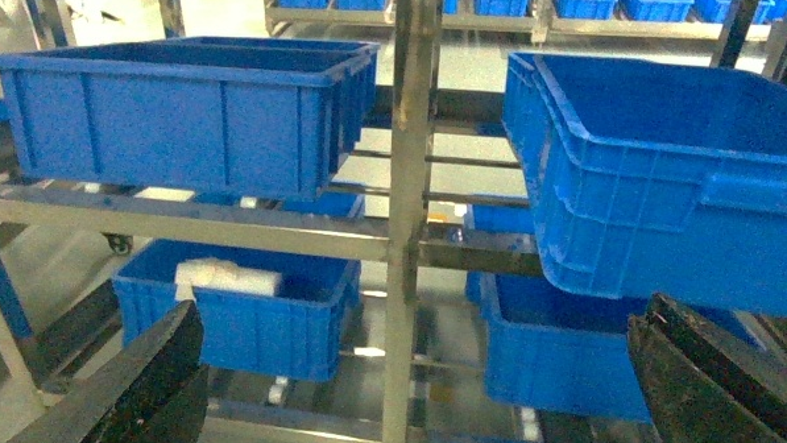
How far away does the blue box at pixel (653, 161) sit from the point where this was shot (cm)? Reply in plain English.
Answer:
The z-distance from the camera to the blue box at pixel (653, 161) is 45.9 cm.
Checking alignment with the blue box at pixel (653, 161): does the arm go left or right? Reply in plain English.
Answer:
Relative to the gripper, the blue box at pixel (653, 161) is on the right.
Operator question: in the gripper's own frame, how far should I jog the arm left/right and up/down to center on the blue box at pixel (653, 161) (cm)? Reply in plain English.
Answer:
To line the gripper up with the blue box at pixel (653, 161) in its own frame, it should move 23.0 cm to the right and 14.3 cm down.
